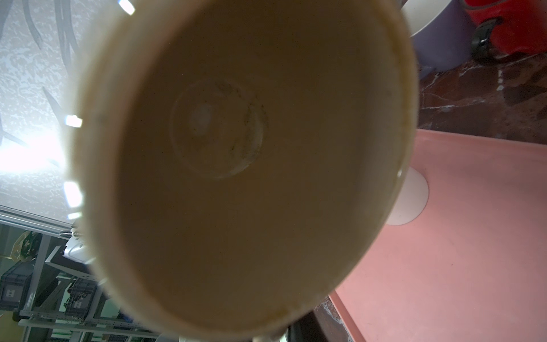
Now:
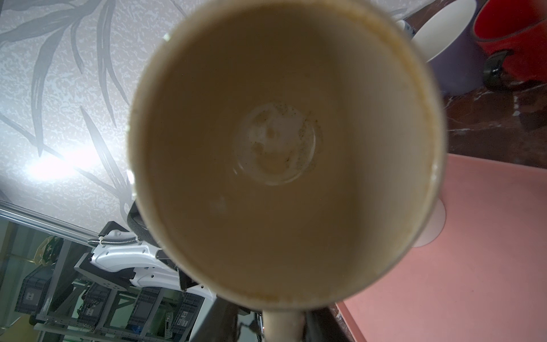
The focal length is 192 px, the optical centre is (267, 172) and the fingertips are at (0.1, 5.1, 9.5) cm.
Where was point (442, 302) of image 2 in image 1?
[423, 277]
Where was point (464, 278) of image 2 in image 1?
[444, 253]
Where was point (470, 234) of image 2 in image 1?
[451, 210]
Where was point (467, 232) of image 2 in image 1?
[447, 208]
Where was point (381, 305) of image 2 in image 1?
[366, 283]
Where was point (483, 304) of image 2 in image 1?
[462, 277]
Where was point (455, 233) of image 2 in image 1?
[438, 210]
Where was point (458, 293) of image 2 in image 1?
[438, 268]
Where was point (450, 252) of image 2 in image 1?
[431, 229]
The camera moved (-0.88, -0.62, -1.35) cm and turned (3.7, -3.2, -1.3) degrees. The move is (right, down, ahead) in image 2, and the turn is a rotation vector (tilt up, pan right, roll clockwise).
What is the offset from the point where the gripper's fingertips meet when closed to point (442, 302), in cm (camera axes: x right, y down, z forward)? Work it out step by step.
Same point in image 1: (423, 277)
Lens distortion: small
With the camera's turn undone = (423, 277) rotated by (-3.7, 3.2, 1.3) degrees = (446, 304)
Shift in x = 446 - 442 = 4 px, too small to triangulate
Estimated depth ~ 21.1 cm
Right of the camera ~ 19.3 cm
Down from the camera ~ 13.3 cm
From the fingertips = (right, down, depth) - fingertips = (19.3, 13.3, 21.1) - (0.1, 5.1, 9.5) = (19.2, 8.2, 11.6) cm
Between the fingers? no
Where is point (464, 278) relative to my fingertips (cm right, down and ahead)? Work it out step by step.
Same point in image 1: (444, 253)
Lens distortion: small
With the camera's turn undone = (444, 253) rotated by (-3.7, 3.2, 1.3) degrees = (469, 278)
Shift in x = 469 - 464 = 5 px, too small to triangulate
Estimated depth ~ 20.3 cm
Right of the camera ~ 20.9 cm
Down from the camera ~ 10.4 cm
From the fingertips = (right, down, depth) - fingertips = (20.9, 10.4, 20.3) - (0.1, 5.1, 9.5) = (20.8, 5.3, 10.8) cm
Between the fingers? no
